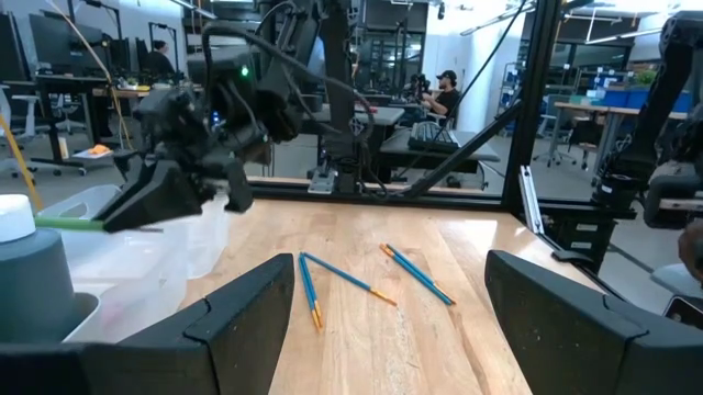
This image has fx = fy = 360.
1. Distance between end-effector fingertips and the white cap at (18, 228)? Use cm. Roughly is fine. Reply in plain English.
The distance from the fingertips to the white cap at (18, 228) is 24 centimeters.
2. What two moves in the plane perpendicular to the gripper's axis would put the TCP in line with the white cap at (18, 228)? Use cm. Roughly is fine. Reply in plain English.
The in-plane displacement from the gripper axis to the white cap at (18, 228) amounts to 21 centimeters to the left and 3 centimeters down.
